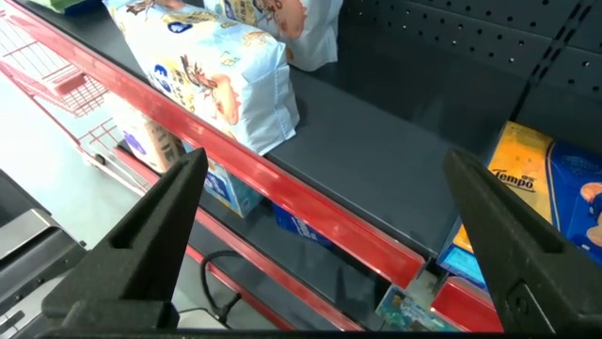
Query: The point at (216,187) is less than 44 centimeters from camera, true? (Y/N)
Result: N
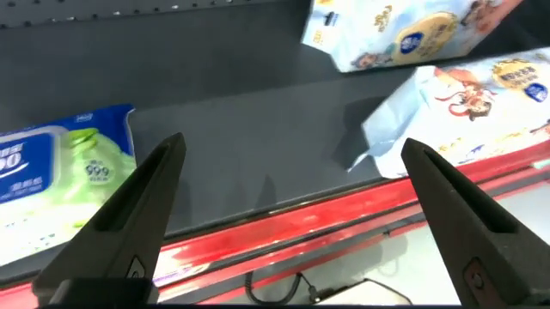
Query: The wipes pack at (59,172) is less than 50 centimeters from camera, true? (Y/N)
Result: Y
